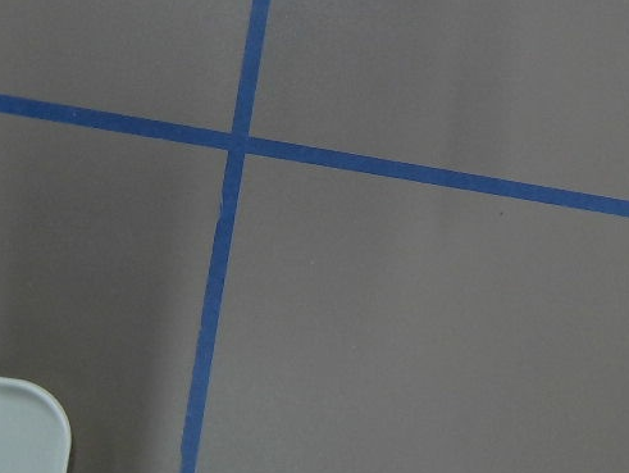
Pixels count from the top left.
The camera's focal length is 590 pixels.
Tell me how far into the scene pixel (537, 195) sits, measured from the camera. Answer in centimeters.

About 36.1 centimeters.

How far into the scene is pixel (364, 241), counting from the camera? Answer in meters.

About 0.353 meters.

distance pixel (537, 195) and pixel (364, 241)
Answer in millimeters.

About 112 millimeters.

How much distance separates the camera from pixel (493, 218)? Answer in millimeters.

About 359 millimeters.

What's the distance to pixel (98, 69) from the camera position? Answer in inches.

About 13.5 inches.

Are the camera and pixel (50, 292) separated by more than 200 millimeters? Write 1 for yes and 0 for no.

1

